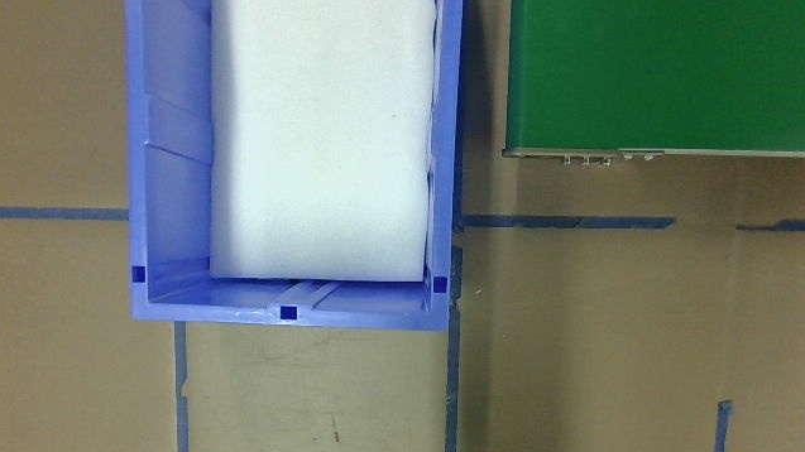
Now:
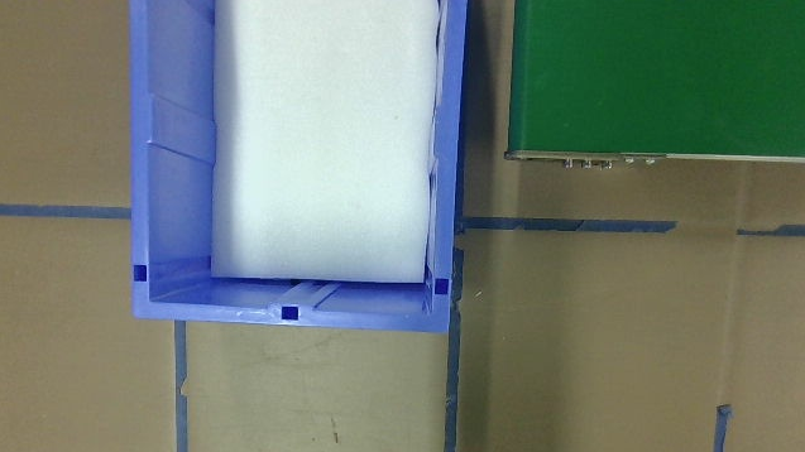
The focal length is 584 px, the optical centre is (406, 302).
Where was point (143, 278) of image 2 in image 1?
[142, 279]
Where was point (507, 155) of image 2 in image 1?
[505, 153]
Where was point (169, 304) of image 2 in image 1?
[168, 305]
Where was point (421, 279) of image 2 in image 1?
[420, 278]
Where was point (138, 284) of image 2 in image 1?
[137, 286]
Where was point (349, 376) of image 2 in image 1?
[349, 376]
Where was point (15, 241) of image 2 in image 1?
[14, 244]
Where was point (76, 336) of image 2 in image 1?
[76, 338]
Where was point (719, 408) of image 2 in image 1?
[720, 404]
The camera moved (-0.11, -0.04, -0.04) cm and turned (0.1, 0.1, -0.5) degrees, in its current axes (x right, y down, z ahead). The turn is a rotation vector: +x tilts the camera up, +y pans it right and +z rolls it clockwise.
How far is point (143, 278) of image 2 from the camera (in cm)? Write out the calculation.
Same point in image 1: (142, 279)
Lens distortion: small
With the camera's turn undone = (142, 279) rotated by (-0.1, -0.1, 0.5) degrees = (141, 278)
Shift in x = 141 − 143 = -2 px, too small to triangulate
Depth ≈ 37.3 cm
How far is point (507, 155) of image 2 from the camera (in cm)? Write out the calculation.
Same point in image 1: (505, 153)
Lens distortion: small
With the camera's turn undone = (505, 153) rotated by (-0.1, -0.1, 0.5) degrees = (505, 155)
Shift in x = 505 − 507 = -2 px, too small to triangulate
Depth ≈ 43.7 cm
